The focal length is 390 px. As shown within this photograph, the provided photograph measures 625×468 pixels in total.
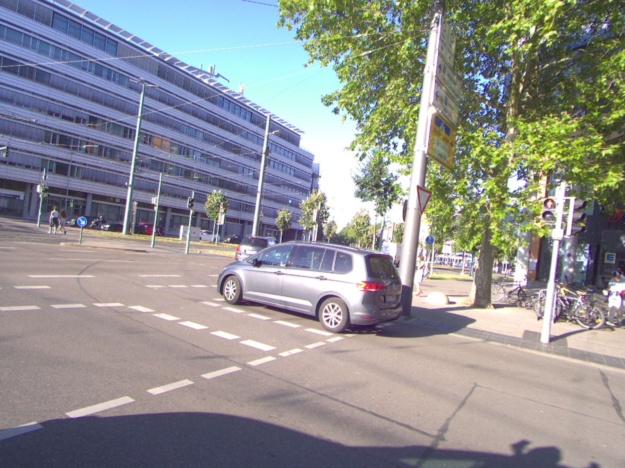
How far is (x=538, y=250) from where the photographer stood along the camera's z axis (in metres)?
34.7

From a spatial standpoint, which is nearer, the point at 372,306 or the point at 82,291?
the point at 372,306

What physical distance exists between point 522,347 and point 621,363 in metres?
1.78

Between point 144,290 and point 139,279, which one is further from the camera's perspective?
point 139,279

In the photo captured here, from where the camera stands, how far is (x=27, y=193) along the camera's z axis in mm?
45947

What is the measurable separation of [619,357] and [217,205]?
40.0m

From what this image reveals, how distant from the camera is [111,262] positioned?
13.9 meters

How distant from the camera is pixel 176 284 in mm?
10913

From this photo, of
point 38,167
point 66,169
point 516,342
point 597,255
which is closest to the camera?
point 516,342

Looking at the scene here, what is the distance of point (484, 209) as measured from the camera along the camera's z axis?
41.1 feet

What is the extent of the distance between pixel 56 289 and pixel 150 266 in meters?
6.79

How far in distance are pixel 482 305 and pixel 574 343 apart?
14.9 feet

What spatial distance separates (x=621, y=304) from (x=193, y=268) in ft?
52.5

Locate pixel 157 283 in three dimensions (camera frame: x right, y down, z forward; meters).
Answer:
(-4.25, 1.32, 10.51)

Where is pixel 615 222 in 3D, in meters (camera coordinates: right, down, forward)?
(25.82, -0.90, 32.97)

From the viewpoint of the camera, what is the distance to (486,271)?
528 inches

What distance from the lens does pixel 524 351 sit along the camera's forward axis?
7967 millimetres

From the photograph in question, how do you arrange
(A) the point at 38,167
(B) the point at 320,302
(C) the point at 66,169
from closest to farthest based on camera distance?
(B) the point at 320,302
(A) the point at 38,167
(C) the point at 66,169

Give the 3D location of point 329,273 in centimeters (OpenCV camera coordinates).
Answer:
(32, 74, 749)

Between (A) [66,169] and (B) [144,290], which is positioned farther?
(A) [66,169]

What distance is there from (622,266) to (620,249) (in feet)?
16.3

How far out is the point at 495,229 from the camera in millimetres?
10895

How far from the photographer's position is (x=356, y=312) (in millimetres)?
7045
